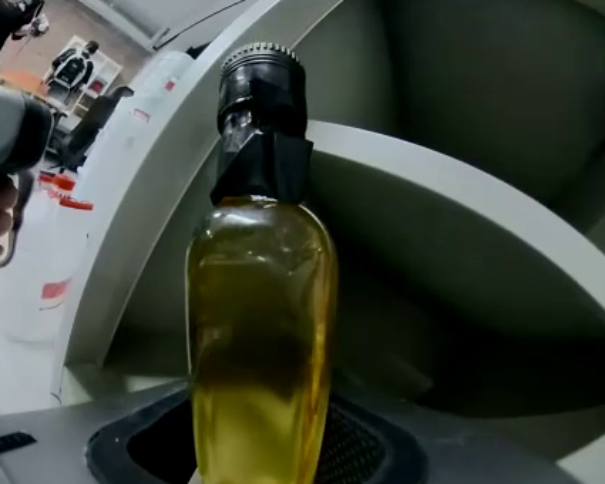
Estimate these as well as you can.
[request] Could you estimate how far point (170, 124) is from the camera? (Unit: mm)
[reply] 83mm
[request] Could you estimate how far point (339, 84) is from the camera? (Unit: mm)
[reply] 198mm
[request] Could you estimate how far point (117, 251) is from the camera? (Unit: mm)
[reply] 83mm
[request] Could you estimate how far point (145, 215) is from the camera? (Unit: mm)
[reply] 89mm
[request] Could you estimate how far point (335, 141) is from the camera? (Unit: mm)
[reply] 115mm
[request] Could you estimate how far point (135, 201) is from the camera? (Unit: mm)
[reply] 83mm
